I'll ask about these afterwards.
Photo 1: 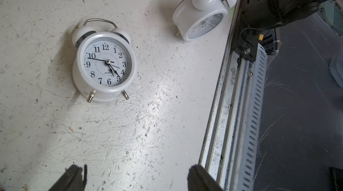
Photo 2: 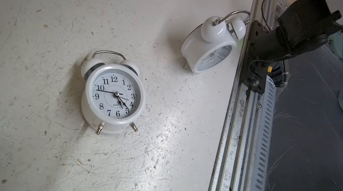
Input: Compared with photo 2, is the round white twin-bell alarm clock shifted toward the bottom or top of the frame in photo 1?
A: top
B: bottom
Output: A: top
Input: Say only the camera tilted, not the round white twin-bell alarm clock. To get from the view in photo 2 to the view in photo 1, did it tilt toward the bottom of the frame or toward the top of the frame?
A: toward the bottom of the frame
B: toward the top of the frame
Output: A: toward the bottom of the frame
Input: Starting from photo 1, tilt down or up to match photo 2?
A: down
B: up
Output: B: up
